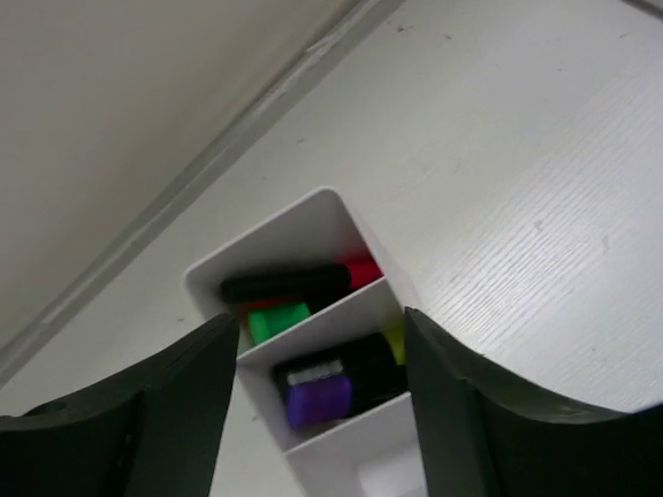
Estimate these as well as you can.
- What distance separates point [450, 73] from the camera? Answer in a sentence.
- The estimated depth of point [450, 73] from the camera is 36.8 centimeters.
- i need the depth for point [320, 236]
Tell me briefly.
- Point [320, 236] has a depth from the camera of 24.9 centimeters.
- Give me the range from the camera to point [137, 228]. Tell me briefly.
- The image puts point [137, 228] at a depth of 45.7 centimeters.
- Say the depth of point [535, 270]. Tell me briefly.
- Point [535, 270] sits 29.8 centimeters from the camera.
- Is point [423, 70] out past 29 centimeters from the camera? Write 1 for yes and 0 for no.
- 1
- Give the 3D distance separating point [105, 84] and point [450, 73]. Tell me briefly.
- As the crow flies, point [105, 84] to point [450, 73] is 27.1 centimeters.
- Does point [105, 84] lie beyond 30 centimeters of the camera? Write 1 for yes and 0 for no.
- 1
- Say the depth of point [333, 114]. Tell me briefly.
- The distance between the lens and point [333, 114] is 40.1 centimeters.
